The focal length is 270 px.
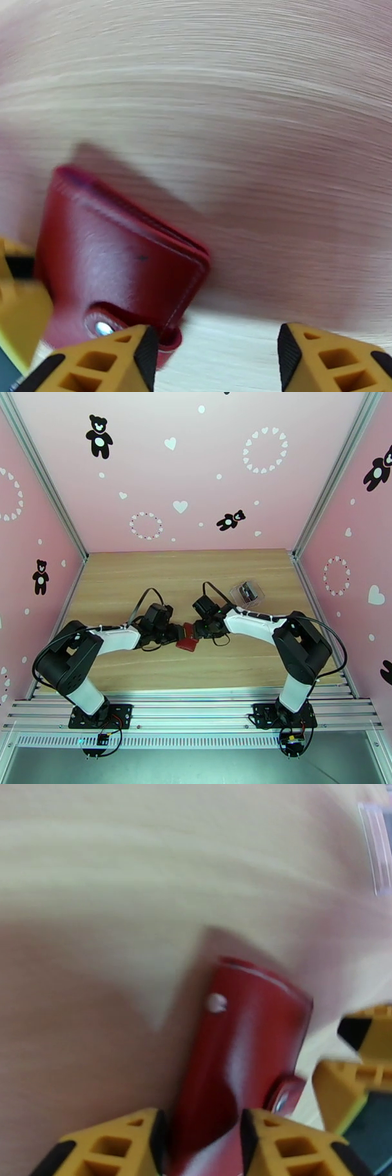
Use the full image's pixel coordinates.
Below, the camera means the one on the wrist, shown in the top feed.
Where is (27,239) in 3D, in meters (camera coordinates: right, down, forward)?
(-0.098, 0.024, 0.132)

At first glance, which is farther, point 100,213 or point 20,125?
point 20,125

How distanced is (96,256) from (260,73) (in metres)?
0.092

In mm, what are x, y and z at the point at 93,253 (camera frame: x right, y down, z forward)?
(-41, 22, 101)

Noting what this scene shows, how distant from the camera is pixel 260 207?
96 mm

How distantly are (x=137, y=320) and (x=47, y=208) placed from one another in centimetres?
6.2

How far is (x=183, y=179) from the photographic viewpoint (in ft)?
0.336

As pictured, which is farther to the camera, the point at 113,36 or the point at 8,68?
the point at 8,68

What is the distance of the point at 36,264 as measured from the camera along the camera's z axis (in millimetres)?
112

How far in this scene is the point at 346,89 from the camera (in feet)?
0.266

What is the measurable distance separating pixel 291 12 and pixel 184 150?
7.0 cm

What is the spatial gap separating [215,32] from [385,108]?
71 millimetres

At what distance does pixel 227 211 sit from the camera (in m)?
0.100

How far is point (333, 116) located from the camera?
84 millimetres

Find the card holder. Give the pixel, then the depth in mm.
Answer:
[121, 257], 98 mm

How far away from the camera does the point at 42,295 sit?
0.099 m

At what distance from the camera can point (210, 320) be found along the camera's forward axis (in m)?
0.109
